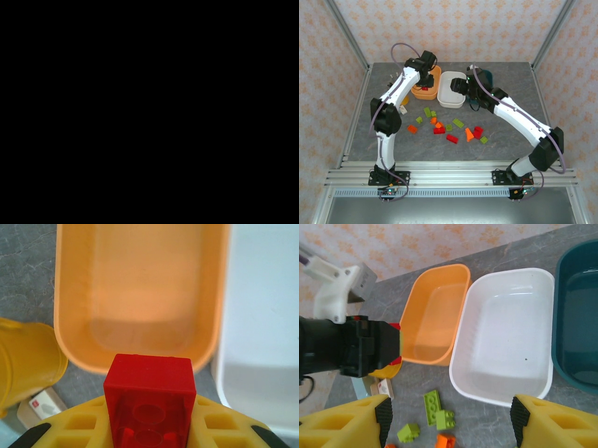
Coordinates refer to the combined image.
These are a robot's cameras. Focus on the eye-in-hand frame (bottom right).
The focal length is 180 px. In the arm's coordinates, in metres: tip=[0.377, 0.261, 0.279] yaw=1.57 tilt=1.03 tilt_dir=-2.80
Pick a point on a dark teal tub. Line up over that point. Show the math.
Dark teal tub: pixel (579, 303)
Where the gripper would land: (529, 421)
Gap right in the picture ≈ 0.124 m
Gap up in the picture ≈ 0.188 m
Picture right, in the arm's axes = (cos(yaw), sin(yaw)) = (cos(1.57), sin(1.57)) = (0.001, 1.000)
Picture up, in the arm's axes = (-sin(yaw), cos(yaw)) = (-1.000, 0.001)
Move = gap right × picture right + gap up × picture up = 0.124 × (0.001, 1.000) + 0.188 × (-1.000, 0.001) = (-0.188, 0.124) m
New position = tip + move = (0.377, 0.261) + (-0.188, 0.124) = (0.189, 0.385) m
Length of the move = √((-0.188)² + 0.124²) = 0.225 m
Lined up to begin with (within 0.02 m)? 0.225 ≥ 0.02, so no
